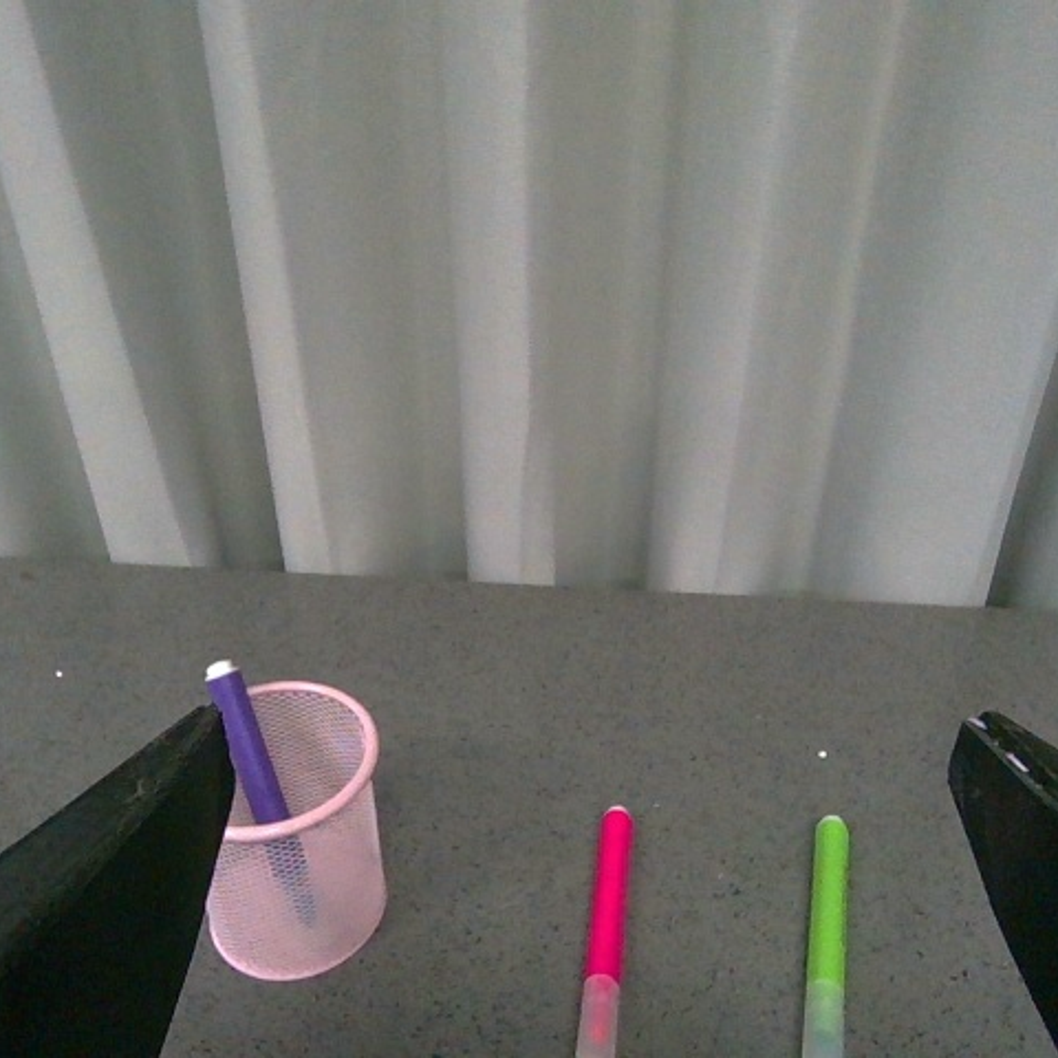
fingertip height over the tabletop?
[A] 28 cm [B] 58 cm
A
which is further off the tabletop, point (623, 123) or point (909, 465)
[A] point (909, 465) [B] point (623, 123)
B
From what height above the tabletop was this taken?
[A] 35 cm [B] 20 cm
A
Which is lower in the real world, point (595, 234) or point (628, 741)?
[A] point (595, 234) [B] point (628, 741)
B
